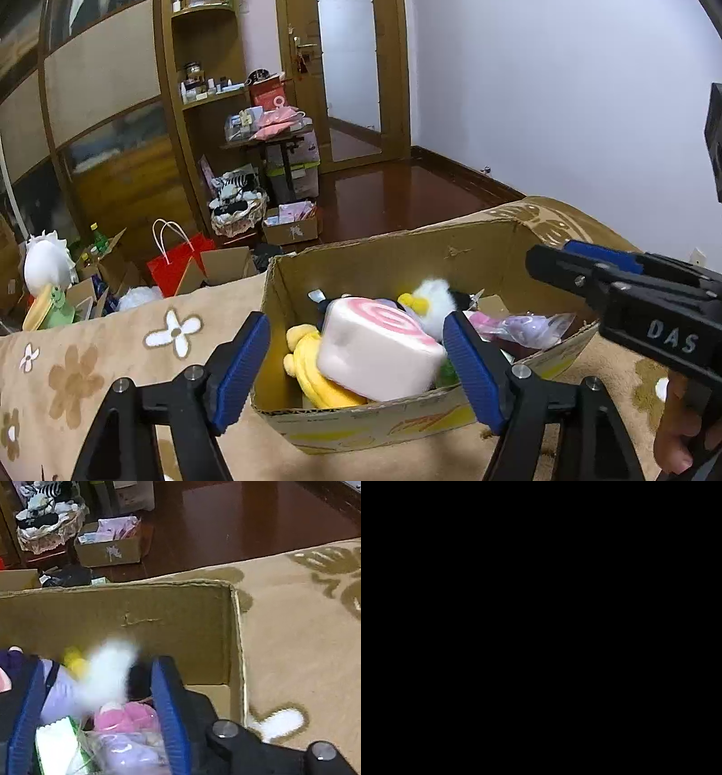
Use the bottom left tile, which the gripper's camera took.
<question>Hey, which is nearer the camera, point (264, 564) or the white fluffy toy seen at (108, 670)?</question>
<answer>the white fluffy toy seen at (108, 670)</answer>
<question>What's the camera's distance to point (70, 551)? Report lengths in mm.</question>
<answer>about 1192 mm</answer>
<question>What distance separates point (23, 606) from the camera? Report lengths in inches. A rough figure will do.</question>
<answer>about 9 in</answer>
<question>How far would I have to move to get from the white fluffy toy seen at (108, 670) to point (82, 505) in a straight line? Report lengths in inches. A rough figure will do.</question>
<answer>about 47 in</answer>
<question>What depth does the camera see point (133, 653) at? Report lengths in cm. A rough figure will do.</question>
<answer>about 27 cm</answer>
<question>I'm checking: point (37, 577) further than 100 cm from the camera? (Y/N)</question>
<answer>N</answer>
